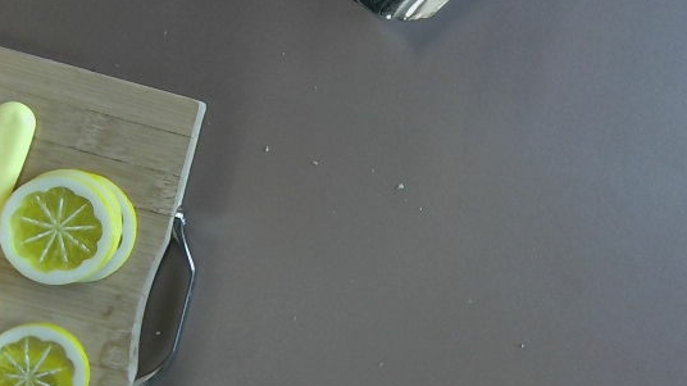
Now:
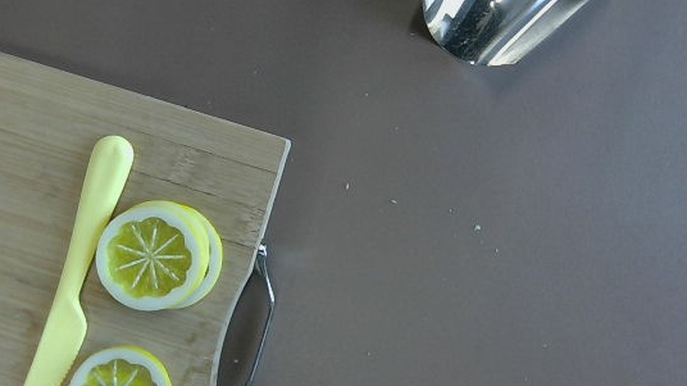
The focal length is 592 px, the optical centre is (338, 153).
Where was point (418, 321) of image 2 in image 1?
[344, 282]
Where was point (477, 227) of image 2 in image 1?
[401, 186]
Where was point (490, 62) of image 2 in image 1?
[407, 15]
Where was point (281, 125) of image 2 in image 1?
[194, 86]
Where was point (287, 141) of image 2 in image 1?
[201, 103]
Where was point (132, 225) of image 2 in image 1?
[37, 195]
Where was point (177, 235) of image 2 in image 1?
[86, 204]
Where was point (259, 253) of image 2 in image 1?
[176, 220]
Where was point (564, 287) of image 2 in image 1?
[488, 242]
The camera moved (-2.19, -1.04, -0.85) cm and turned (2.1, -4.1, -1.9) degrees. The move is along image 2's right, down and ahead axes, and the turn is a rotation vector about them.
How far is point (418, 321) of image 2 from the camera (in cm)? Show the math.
In image 1: (344, 282)
Lens distortion: small
With the camera's turn undone = (344, 282) rotated by (-2.1, 4.1, 1.9) degrees = (382, 306)
Shift in x = 382 - 418 = -36 px
Pixels from centre = 382 - 338 = 44 px
Depth = (focal length · move right - pixels from centre · move ahead) / shift = (592 · (-2.19) - 44 · (-0.85)) / (-36) = (-1296.48 - (-37.4)) / (-36) = -1259.08 / (-36) = 35.0 cm
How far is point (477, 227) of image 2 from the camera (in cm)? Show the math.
In image 1: (401, 186)
Lens distortion: small
With the camera's turn undone = (401, 186) rotated by (-2.1, 4.1, 1.9) degrees = (443, 211)
Shift in x = 443 - 477 = -34 px
Pixels from centre = 443 - 338 = 105 px
Depth = (focal length · move right - pixels from centre · move ahead) / shift = (592 · (-2.19) - 105 · (-0.85)) / (-34) = (-1296.48 - (-89.25)) / (-34) = -1207.23 / (-34) = 35.5 cm
